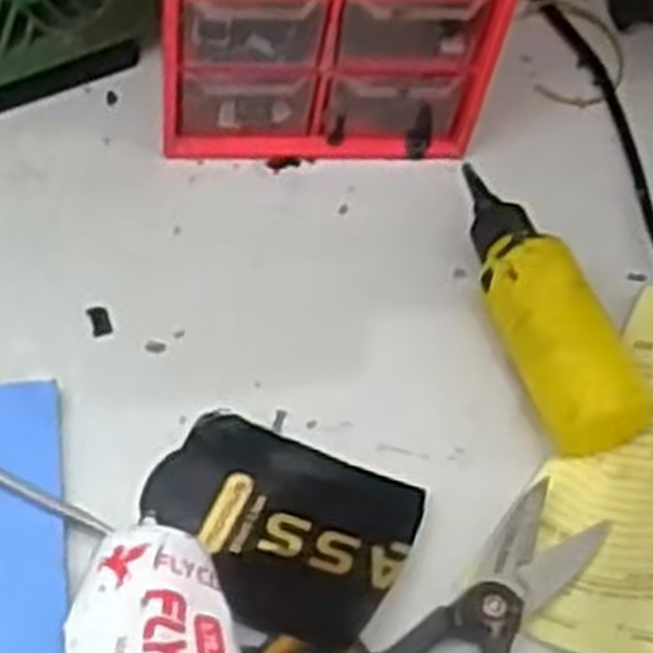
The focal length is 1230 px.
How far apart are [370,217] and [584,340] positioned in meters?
0.109

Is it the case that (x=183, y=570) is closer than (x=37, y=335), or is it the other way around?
(x=183, y=570)

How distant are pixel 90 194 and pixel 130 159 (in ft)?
0.078

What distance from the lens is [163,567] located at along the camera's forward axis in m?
0.375

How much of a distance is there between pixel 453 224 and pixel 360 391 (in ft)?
0.274

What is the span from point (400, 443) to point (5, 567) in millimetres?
149

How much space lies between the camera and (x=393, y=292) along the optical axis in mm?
490

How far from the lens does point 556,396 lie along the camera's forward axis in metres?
0.442

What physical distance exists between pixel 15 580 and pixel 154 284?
0.134 meters

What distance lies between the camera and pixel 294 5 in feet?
1.490

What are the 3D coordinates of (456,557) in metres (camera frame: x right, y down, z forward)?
(0.044, 0.079, 0.423)

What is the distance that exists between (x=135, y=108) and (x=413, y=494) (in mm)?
207

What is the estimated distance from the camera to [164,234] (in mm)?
491

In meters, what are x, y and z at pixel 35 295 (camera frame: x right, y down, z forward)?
(-0.112, -0.012, 0.468)

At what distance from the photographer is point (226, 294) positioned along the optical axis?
0.481 m

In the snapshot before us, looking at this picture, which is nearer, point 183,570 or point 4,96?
point 183,570

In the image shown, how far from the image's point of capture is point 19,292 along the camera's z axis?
0.469 metres

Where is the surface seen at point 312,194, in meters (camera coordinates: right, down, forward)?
(-0.007, -0.052, 0.511)

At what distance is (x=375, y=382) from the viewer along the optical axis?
46.6cm

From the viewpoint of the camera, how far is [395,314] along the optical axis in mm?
485
